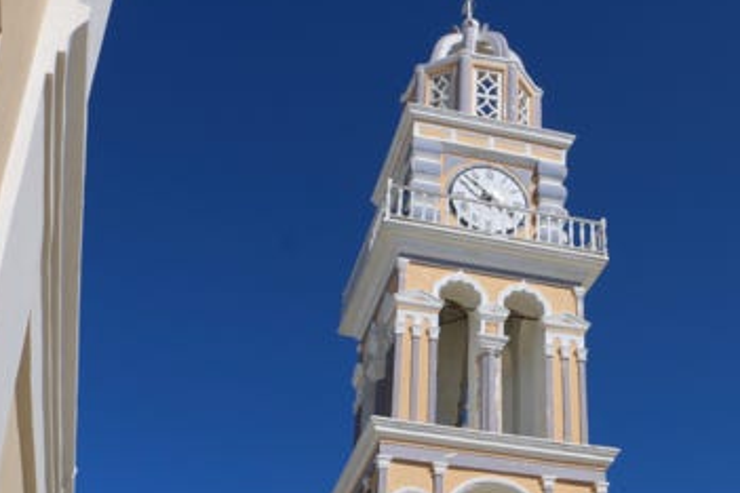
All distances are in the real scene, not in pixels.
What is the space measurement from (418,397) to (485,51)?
7551 millimetres

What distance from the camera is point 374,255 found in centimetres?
1702

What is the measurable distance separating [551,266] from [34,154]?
14169 mm

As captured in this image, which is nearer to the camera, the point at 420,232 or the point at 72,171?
the point at 72,171

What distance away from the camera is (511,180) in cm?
1817

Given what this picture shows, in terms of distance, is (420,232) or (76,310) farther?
(420,232)

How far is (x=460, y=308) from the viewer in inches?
689

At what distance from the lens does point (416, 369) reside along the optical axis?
15.8 metres

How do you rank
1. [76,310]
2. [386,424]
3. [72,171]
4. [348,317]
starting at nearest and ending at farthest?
[72,171]
[76,310]
[386,424]
[348,317]

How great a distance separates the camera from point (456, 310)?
17.7 metres

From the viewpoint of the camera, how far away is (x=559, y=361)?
53.7ft

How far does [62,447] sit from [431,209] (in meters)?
11.5

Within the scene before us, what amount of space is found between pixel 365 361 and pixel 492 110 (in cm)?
492

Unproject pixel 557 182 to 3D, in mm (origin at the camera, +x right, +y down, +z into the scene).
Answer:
(2894, -992, 18295)

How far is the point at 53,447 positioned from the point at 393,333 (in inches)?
414

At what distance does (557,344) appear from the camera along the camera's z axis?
54.1 ft

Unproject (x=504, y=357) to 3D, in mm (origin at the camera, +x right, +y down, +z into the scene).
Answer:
(1971, 1614, 17358)

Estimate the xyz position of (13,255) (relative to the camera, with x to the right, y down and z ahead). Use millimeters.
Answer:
(-888, 25, 3156)

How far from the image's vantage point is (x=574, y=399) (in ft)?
53.1

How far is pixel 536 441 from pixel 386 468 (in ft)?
6.73

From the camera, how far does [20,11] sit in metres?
2.93

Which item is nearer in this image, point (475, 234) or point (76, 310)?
point (76, 310)

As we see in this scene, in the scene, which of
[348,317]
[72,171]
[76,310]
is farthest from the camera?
[348,317]
